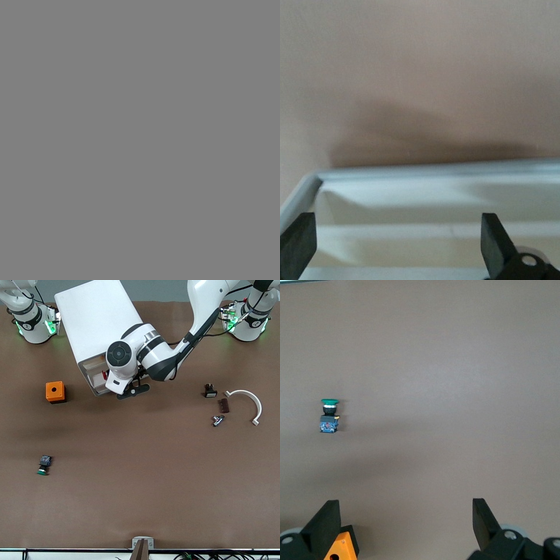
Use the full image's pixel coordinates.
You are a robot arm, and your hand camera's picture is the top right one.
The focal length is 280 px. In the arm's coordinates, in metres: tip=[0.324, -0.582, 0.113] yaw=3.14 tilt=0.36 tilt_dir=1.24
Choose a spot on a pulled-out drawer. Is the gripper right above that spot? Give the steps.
Pulled-out drawer: at (457, 196)
Where the gripper would land: (419, 135)
Offset right in the image ~ 0.038 m
Offset up in the image ~ -0.053 m
Image right, in the arm's axes = (cos(yaw), sin(yaw)) = (cos(3.14), sin(3.14)) = (-1.000, 0.002)
Image up, in the arm's axes = (-sin(yaw), cos(yaw)) = (-0.002, -1.000)
Move = offset right * image right + offset up * image up = 0.038 * (-1.000, 0.002) + (-0.053) * (-0.002, -1.000) = (-0.038, 0.053) m
New position = tip + move = (0.324, -0.582) + (-0.038, 0.053) = (0.286, -0.529) m
Length of the move = sqrt((-0.038)**2 + 0.053**2) = 0.065 m
Lined up (within 0.02 m)? 0.065 >= 0.02, so no
